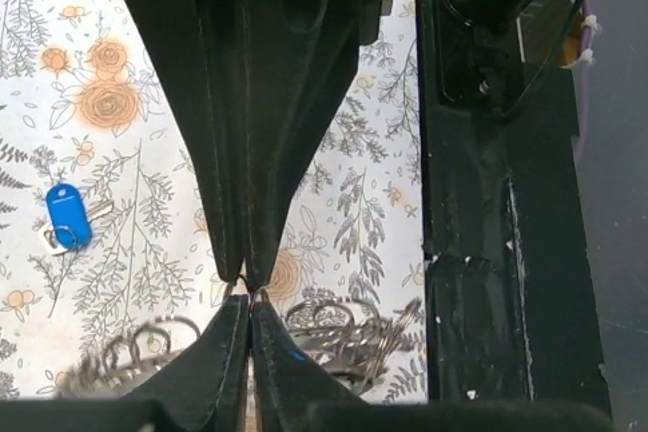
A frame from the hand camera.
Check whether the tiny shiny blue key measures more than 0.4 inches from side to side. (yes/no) yes
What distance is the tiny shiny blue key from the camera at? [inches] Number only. 13.7
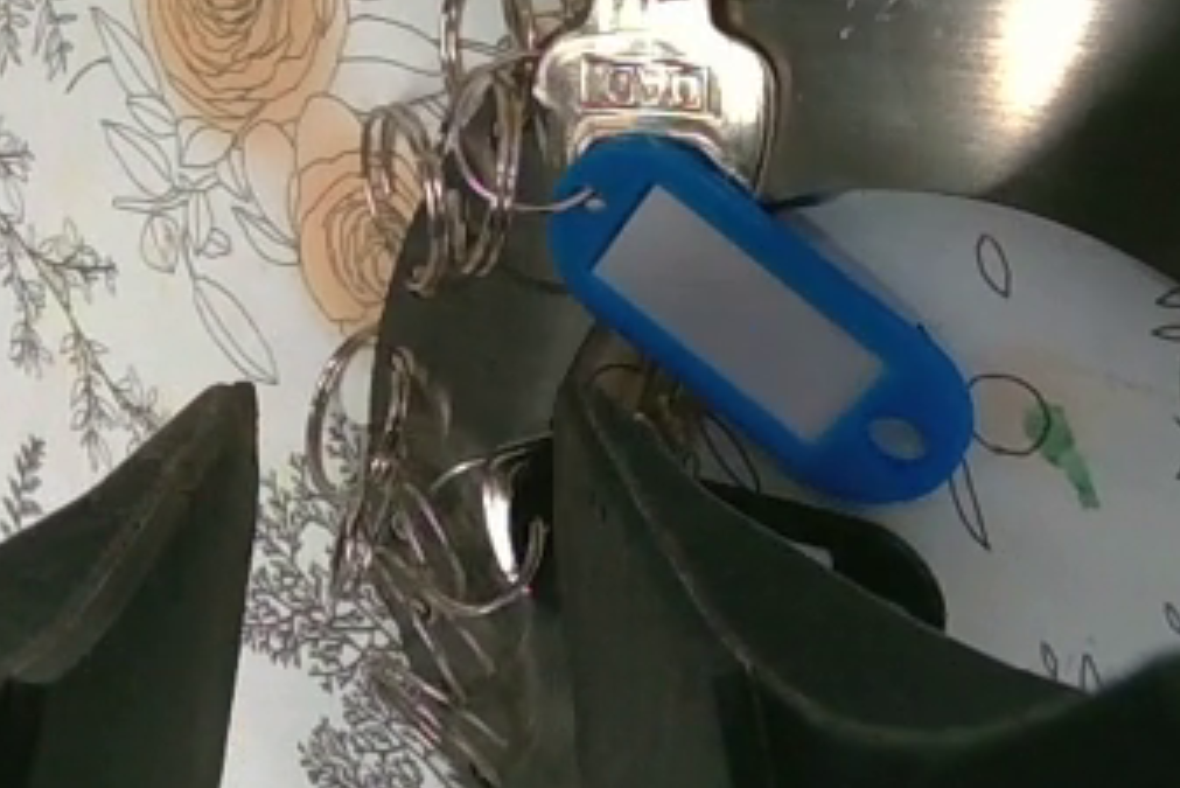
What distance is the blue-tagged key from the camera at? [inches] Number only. 5.5
